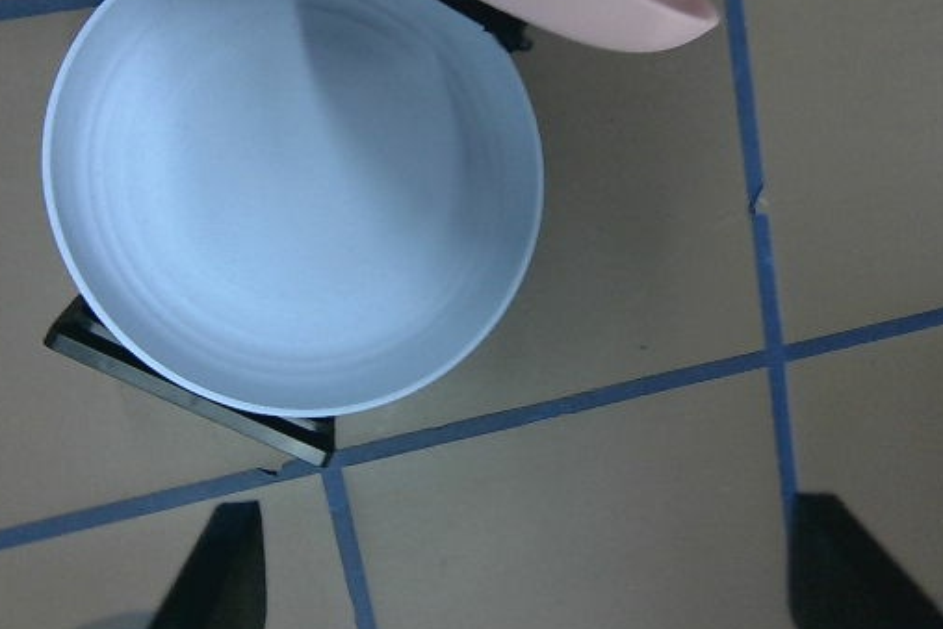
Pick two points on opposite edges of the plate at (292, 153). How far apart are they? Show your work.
Physical size ≈ 19.7 cm
Edges: (68, 51), (503, 307)
Size in pixels = √((503 − 68)² + (307 − 51)²) = 505 px
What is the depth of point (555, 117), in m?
0.424
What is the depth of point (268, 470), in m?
0.424
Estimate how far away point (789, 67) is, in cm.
44.2
